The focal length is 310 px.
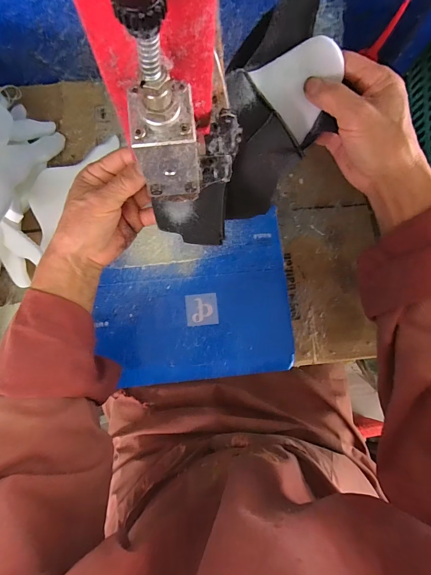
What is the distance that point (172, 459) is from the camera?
1.568 feet

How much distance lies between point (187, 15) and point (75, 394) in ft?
0.981

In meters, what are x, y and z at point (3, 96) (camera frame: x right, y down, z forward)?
(-0.329, -0.296, 0.486)

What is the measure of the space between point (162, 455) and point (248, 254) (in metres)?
0.341

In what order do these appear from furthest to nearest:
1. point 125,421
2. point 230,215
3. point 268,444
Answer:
point 125,421
point 268,444
point 230,215

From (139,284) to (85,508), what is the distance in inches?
10.62

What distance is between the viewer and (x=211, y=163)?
22.9 cm

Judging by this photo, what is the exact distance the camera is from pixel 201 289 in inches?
18.33

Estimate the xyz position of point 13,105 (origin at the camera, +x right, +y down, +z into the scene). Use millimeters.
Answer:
(-314, -283, 486)

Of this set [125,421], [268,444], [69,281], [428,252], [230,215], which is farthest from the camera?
[125,421]

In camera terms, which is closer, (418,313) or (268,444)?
(418,313)

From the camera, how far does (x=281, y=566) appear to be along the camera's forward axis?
0.183m

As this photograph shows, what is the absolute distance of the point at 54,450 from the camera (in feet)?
0.927

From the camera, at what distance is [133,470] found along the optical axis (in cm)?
48.2

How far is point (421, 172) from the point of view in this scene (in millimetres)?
258

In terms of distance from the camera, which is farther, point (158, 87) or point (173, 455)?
point (173, 455)

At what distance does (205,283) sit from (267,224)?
13.2 centimetres

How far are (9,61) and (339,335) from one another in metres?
0.632

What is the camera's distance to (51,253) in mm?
294

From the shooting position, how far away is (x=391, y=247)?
0.292 m

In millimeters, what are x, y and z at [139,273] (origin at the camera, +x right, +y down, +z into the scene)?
(-113, -21, 464)

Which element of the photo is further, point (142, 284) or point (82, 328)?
point (142, 284)

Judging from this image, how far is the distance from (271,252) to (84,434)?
1.106 ft
